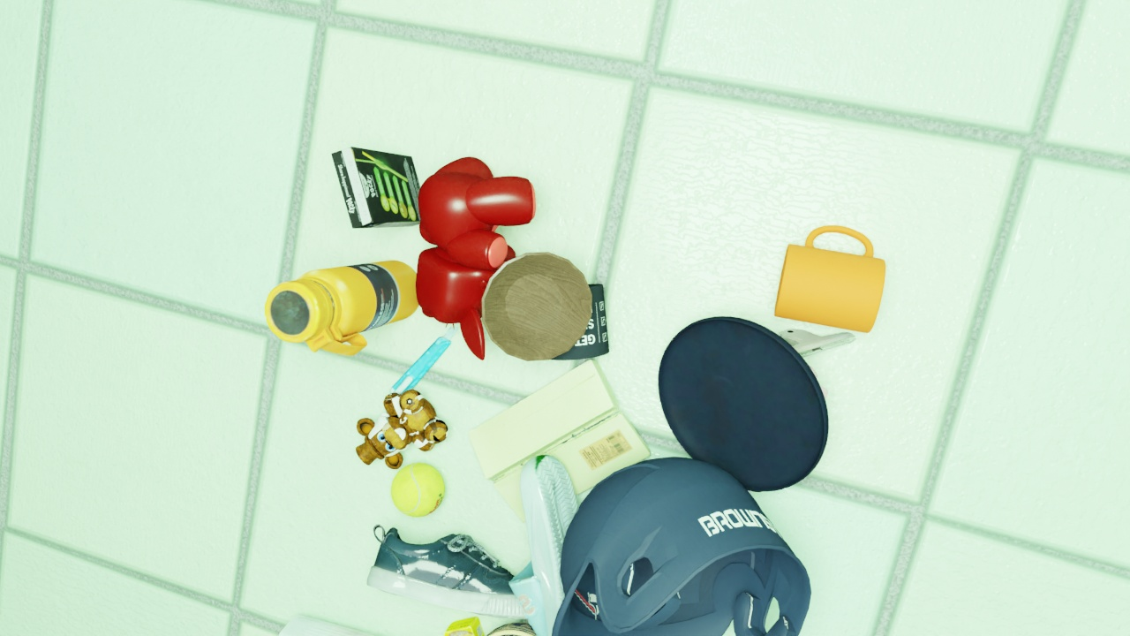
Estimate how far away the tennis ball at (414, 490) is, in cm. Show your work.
Edge pixels: (390, 489), (445, 489)
Physical size across the line of sight ≈ 6.7 cm
Apparent size = 445 − 390 = 55 px
Focal length ≈ 810 px
Distance from the camera = focal length × physical size / apparent size = 810 × 6.7 / 55 = 98.7 cm
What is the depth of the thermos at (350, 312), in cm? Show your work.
Edge pixels: (266, 322), (418, 302)
Physical size across the line of sight ≈ 16.7 cm
Apparent size = √((418 − 266)² + (322 − 302)²) = 153 px
Distance from the camera = focal length × physical size / apparent size = 810 × 16.7 / 153 = 88.4 cm
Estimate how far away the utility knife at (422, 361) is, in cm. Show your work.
Edge pixels: (455, 326), (395, 393)
Physical size across the line of sight ≈ 11.0 cm
Apparent size = √((455 − 395)² + (393 − 326)²) = 90 px
Distance from the camera = focal length × physical size / apparent size = 810 × 11.0 / 90 = 99.0 cm
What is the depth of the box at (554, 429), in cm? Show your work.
Edge pixels: (483, 475), (614, 397)
Physical size across the line of sight ≈ 17.9 cm
Apparent size = √((614 − 483)² + (475 − 397)²) = 152 px
Distance from the camera = focal length × physical size / apparent size = 810 × 17.9 / 152 = 95.4 cm
